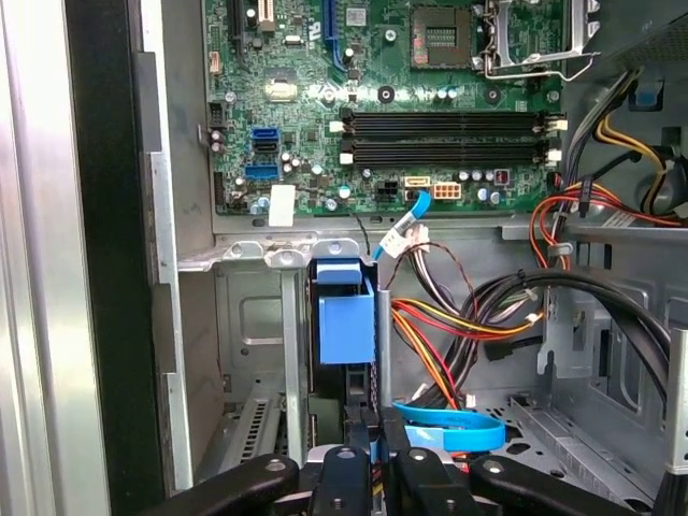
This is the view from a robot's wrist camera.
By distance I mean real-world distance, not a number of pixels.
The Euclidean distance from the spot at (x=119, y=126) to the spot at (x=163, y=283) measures 5.3 centimetres.
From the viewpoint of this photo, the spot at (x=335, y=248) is 16.0 centimetres away.
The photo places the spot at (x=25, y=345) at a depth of 31.5 centimetres.
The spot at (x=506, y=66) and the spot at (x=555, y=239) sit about 12.4 centimetres from each other.
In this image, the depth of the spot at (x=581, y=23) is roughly 27.3 centimetres.
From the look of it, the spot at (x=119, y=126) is 13.6 centimetres from the camera.
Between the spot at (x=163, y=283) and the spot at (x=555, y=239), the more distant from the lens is the spot at (x=555, y=239).
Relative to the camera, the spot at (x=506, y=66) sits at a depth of 28.8 centimetres.
